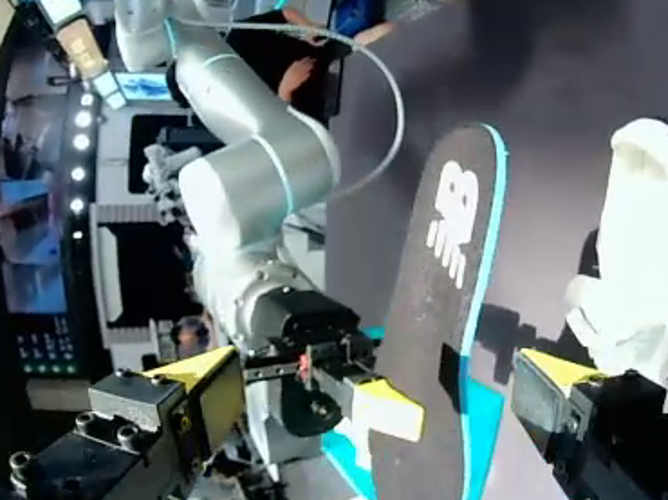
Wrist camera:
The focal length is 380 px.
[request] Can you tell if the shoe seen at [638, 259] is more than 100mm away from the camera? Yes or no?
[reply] Yes.
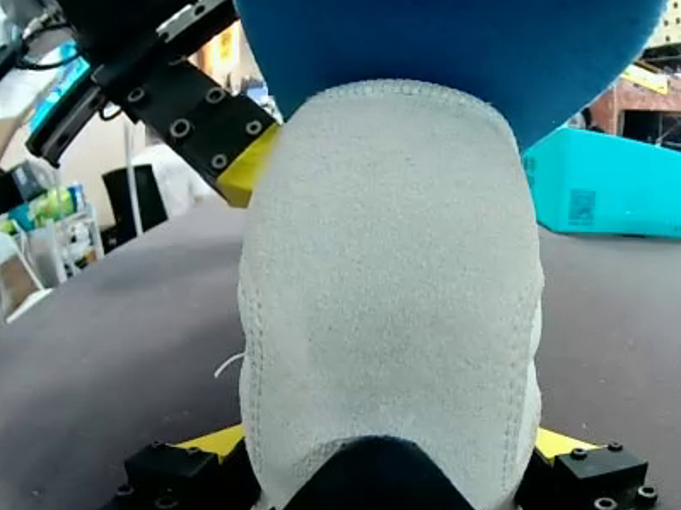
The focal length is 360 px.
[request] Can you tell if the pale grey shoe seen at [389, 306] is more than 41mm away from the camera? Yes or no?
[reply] Yes.
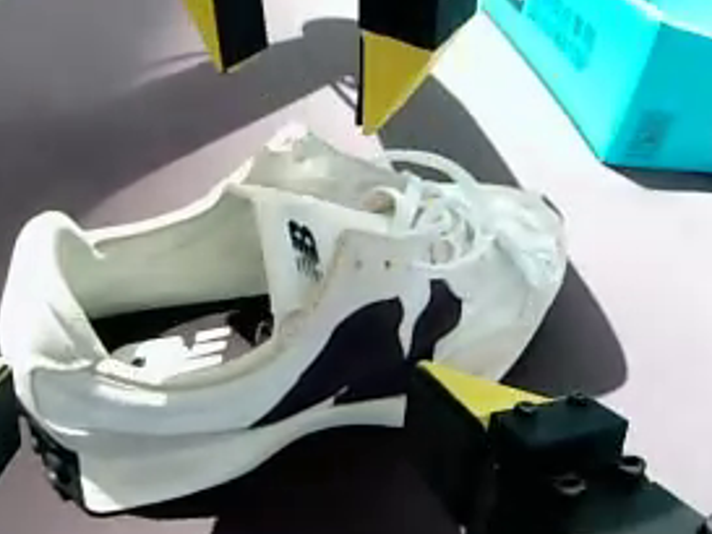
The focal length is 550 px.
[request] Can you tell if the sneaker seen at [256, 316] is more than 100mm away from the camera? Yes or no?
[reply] Yes.
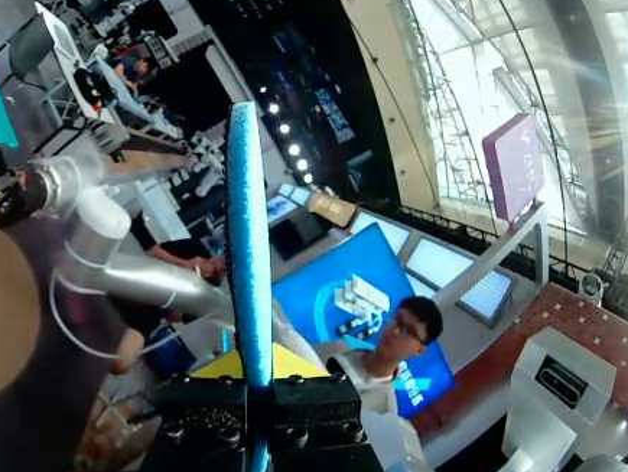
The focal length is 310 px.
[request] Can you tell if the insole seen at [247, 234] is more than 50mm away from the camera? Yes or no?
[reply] Yes.
